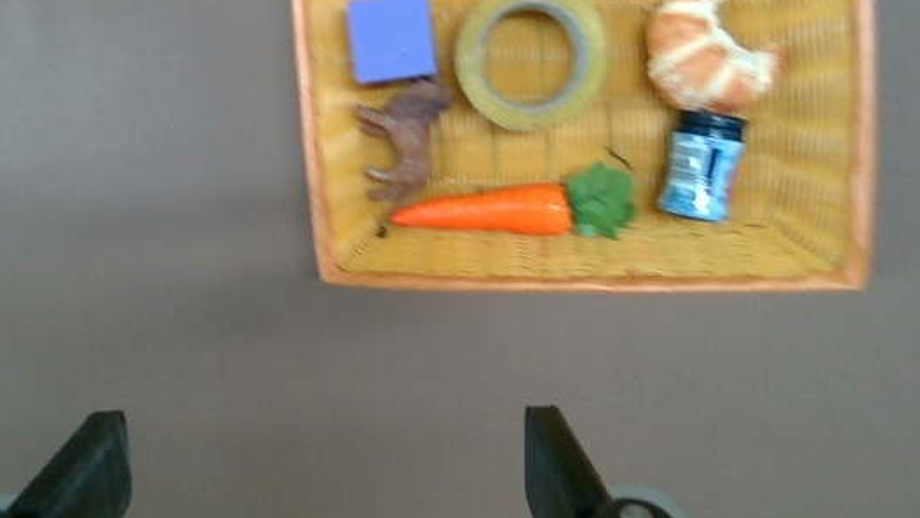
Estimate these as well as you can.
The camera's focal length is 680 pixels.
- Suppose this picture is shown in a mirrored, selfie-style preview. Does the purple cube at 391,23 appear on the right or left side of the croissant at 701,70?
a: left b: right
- b
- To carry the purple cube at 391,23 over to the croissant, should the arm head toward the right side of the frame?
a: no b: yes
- b
